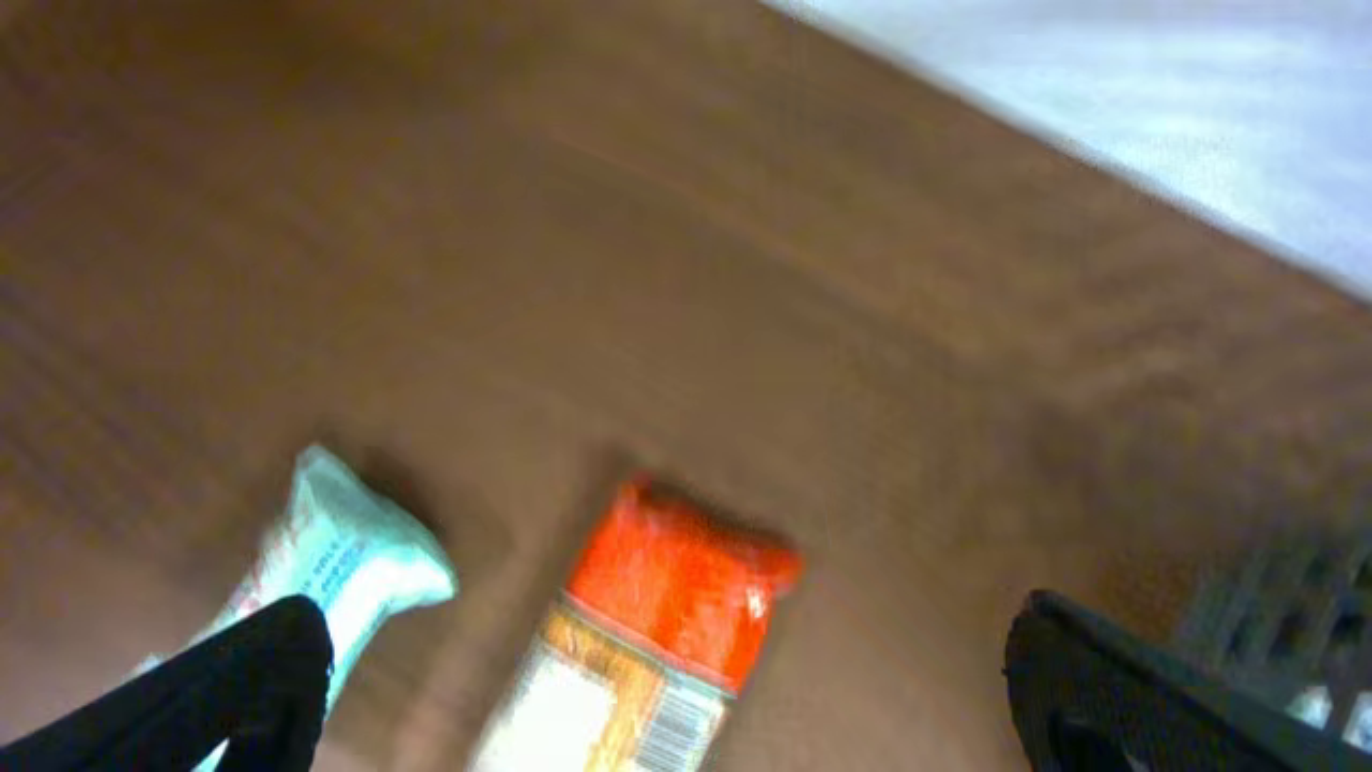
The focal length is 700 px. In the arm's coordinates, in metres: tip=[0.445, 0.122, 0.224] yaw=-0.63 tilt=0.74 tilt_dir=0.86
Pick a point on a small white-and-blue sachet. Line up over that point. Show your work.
Small white-and-blue sachet: at (344, 560)
Spot straight below the gripper: (649, 600)
Offset right in the picture ≈ -0.123 m
Offset up in the picture ≈ 0.014 m
Picture right, in the arm's axes = (cos(yaw), sin(yaw)) = (cos(-0.63), sin(-0.63)) = (0.808, -0.589)
Picture up, in the arm's axes = (-sin(yaw), cos(yaw)) = (0.589, 0.808)
Move = offset right × picture right + offset up × picture up = -0.123 × (0.808, -0.589) + 0.014 × (0.589, 0.808) = (-0.091, 0.084) m
New position = tip + move = (0.445, 0.122) + (-0.091, 0.084) = (0.354, 0.206) m
Distance to move = √((-0.091)² + 0.084²) = 0.124 m
Lined up already (within 0.02 m)? 0.124 ≥ 0.02, so no
